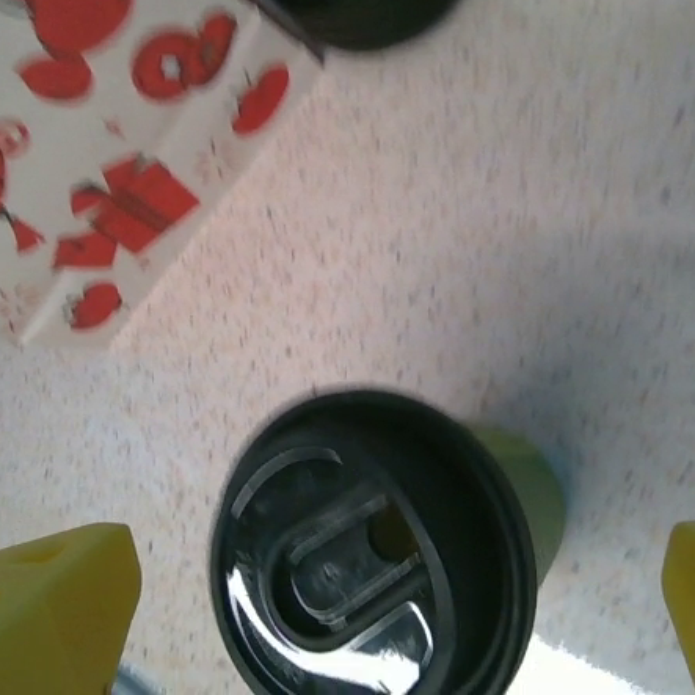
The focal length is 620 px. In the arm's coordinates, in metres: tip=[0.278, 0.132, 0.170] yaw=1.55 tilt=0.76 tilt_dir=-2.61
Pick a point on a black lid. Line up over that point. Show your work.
Black lid: pixel (372, 562)
Spot straight below the gripper: (494, 514)
Gap right in the image ≈ -0.028 m
Gap up in the image ≈ -0.012 m
Image right, in the arm's axes = (cos(yaw), sin(yaw)) = (cos(1.55), sin(1.55)) = (0.021, 1.000)
Image up, in the arm's axes = (-sin(yaw), cos(yaw)) = (-1.000, 0.021)
Move = gap right × image right + gap up × image up = -0.028 × (0.021, 1.000) + (-0.012) × (-1.000, 0.021) = (0.011, -0.028) m
Target = tip + move = (0.278, 0.132) + (0.011, -0.028) = (0.289, 0.104) m
Length of the move = √(0.011² + (-0.028)²) = 0.030 m
Lined up before the move (within 0.02 m)? 0.030 ≥ 0.02, so no
